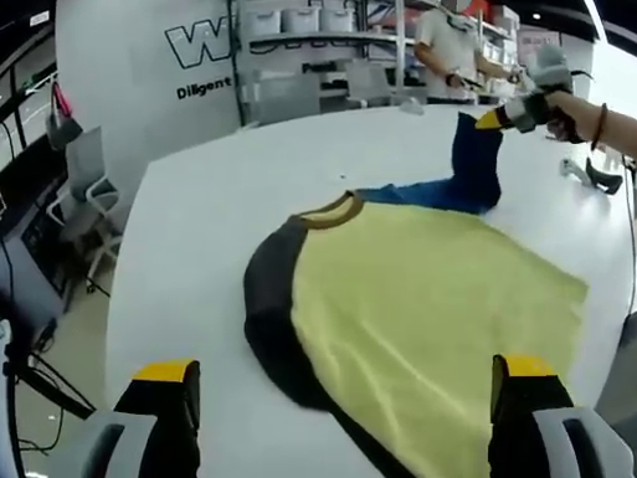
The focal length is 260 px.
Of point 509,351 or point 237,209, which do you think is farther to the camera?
point 237,209

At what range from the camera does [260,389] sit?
8.47 inches

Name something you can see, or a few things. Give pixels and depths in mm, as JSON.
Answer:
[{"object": "yellow shirt", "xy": [427, 318], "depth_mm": 257}, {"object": "brown collar", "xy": [330, 211], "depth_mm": 431}, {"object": "person", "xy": [446, 37], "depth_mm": 1105}, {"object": "blue sleeve", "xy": [474, 164], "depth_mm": 378}, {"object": "white table", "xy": [198, 230], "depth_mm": 427}]

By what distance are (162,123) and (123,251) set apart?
85.69 inches

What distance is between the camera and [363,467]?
0.493ft

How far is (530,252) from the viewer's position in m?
0.31

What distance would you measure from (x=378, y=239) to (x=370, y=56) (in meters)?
3.06

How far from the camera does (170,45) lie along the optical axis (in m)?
1.61

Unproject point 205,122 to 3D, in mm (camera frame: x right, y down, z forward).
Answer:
(-1092, -1112, 2181)

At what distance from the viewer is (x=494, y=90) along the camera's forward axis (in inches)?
110.32

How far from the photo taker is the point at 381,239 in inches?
14.48

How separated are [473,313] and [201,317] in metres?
0.32

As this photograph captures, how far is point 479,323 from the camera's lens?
240 millimetres

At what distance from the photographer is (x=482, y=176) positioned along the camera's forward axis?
0.39m

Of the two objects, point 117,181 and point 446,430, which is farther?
point 117,181

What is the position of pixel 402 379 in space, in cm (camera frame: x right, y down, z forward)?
(7.5, 12.7, 20.6)

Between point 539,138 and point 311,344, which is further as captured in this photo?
point 539,138

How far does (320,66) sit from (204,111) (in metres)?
1.31
